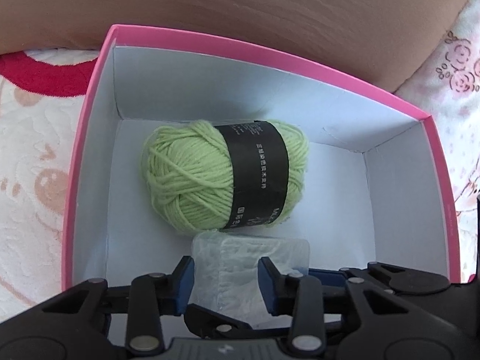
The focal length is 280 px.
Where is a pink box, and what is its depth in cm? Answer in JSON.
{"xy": [80, 137], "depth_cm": 10.8}
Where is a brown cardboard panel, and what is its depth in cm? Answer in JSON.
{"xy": [221, 3], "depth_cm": 18.2}
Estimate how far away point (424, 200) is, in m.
0.218
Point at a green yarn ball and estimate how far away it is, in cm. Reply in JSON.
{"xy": [184, 177], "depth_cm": 15.7}
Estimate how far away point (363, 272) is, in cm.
17.2
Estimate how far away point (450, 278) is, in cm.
17.8
